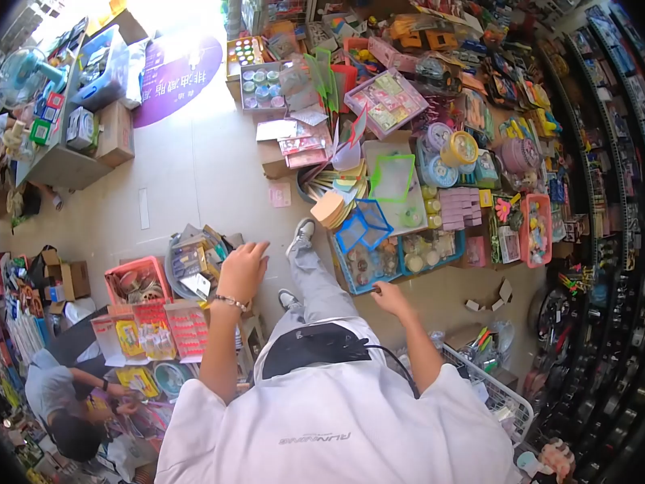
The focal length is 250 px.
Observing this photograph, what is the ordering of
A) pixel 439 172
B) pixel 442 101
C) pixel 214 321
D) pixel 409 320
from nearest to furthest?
pixel 214 321 → pixel 409 320 → pixel 439 172 → pixel 442 101

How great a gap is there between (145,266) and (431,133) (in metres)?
1.512

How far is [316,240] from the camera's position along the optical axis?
1.438 m

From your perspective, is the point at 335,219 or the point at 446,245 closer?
the point at 335,219

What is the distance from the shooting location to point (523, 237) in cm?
113.5

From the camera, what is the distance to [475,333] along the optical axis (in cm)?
162.8

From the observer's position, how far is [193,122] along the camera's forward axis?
130.2cm

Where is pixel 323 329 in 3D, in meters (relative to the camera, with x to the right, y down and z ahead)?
(0.002, 0.195, 0.532)

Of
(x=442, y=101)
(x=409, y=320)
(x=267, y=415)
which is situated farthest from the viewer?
(x=442, y=101)

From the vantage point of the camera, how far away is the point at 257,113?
109.2 cm

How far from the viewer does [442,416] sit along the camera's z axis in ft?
0.825

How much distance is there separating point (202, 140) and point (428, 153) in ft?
4.209

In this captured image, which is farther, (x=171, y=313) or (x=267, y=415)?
(x=171, y=313)

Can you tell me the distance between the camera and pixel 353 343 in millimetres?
510

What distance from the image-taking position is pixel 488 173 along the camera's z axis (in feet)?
3.339

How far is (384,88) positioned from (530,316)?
246.3cm

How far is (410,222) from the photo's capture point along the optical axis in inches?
41.98

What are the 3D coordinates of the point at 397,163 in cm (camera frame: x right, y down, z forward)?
(33.9, -34.9, 104.2)

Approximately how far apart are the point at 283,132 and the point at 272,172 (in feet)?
1.079

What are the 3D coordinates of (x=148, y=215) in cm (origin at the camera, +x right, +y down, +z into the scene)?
(-112.5, -16.5, 131.1)

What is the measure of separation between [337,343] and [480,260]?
1215 mm

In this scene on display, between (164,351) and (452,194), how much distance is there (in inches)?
58.40

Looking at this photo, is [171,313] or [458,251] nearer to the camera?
[171,313]
